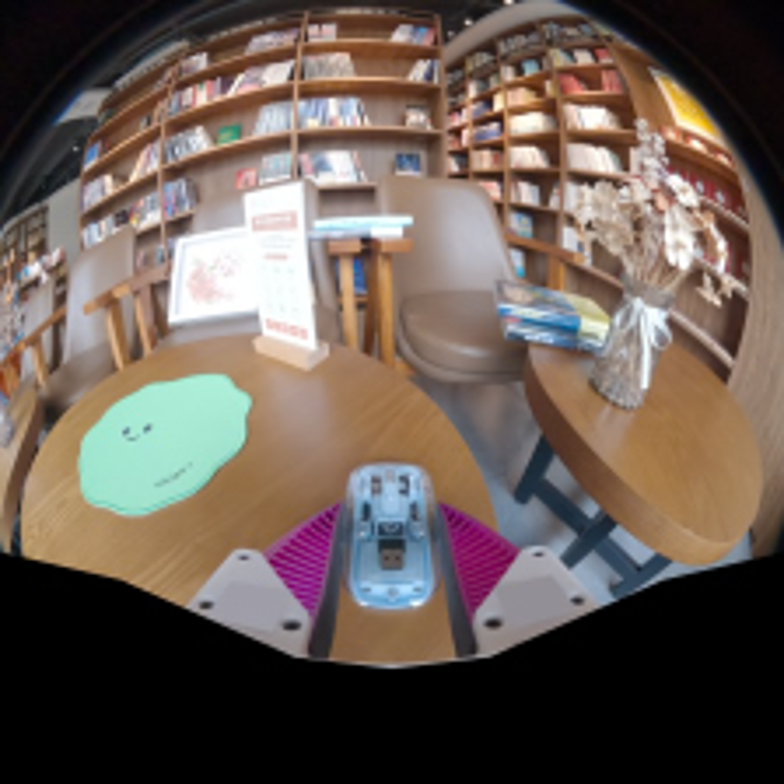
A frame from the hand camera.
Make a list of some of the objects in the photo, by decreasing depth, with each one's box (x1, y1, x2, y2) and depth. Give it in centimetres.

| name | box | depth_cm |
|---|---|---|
| book | [396, 154, 424, 175] | 153.0 |
| book | [234, 168, 256, 189] | 143.3 |
| stack of books | [298, 150, 368, 186] | 138.6 |
| brown leather chair | [378, 175, 528, 382] | 95.1 |
| white framed picture | [168, 228, 262, 326] | 76.6 |
| brown leather chair | [158, 182, 340, 346] | 76.5 |
| stack of books | [308, 214, 413, 238] | 60.3 |
| stack of books | [497, 280, 609, 354] | 43.5 |
| white sign with stand | [245, 182, 329, 371] | 28.6 |
| glass vase | [592, 273, 676, 410] | 25.4 |
| green mouse pad | [77, 374, 252, 514] | 23.4 |

